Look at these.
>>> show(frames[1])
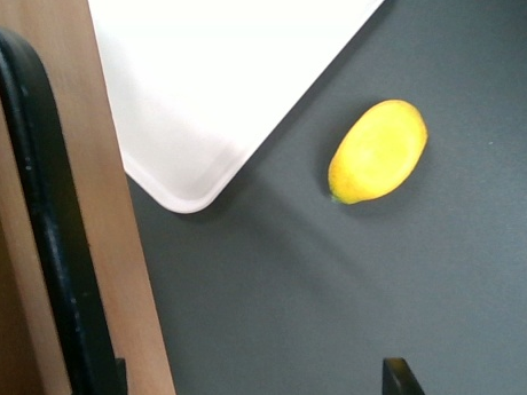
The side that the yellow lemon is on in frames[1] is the right.
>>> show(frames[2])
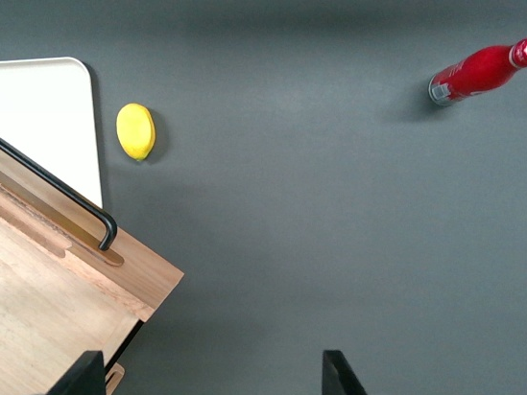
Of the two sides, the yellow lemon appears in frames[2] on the left.
